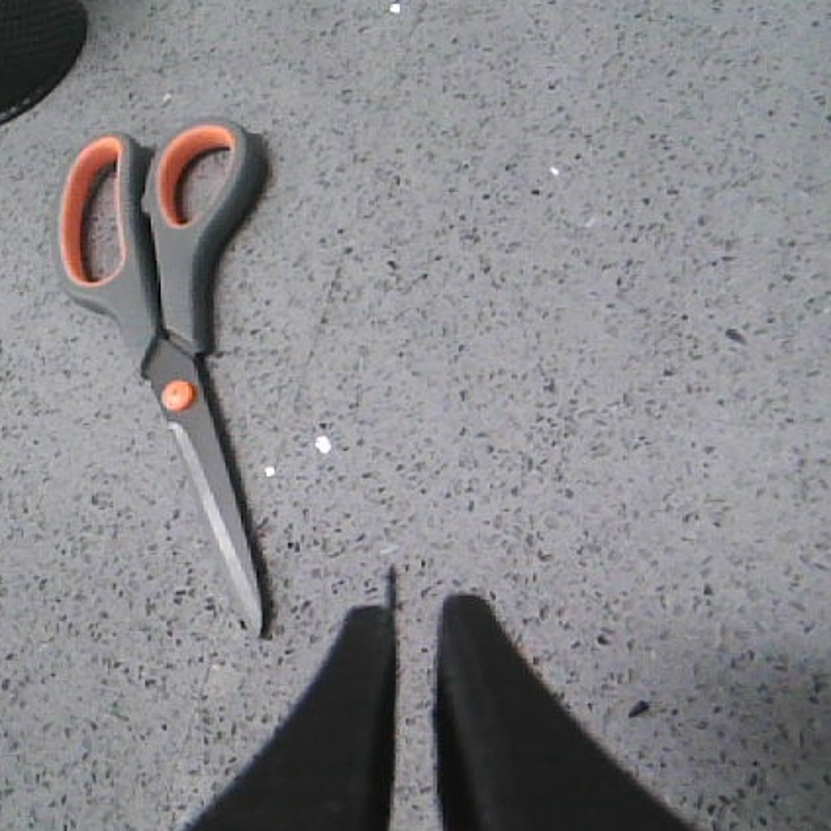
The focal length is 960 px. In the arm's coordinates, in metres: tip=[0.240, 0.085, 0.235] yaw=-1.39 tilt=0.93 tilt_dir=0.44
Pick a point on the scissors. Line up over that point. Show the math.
Scissors: pixel (161, 328)
Where the gripper would land: (602, 807)
Offset right in the picture ~ -0.119 m
Offset up in the picture ~ 0.150 m
Picture right, in the arm's axes = (cos(yaw), sin(yaw)) = (cos(-1.39), sin(-1.39)) = (0.180, -0.984)
Picture up, in the arm's axes = (-sin(yaw), cos(yaw)) = (0.984, 0.180)
Move = offset right * picture right + offset up * picture up = -0.119 * (0.180, -0.984) + 0.150 * (0.984, 0.180) = (0.126, 0.144) m
Goal = tip + move = (0.240, 0.085) + (0.126, 0.144) = (0.366, 0.229) m
Distance to move = sqrt(0.126**2 + 0.144**2) = 0.191 m
Lined up before the move (within 0.02 m)? 0.191 >= 0.02, so no
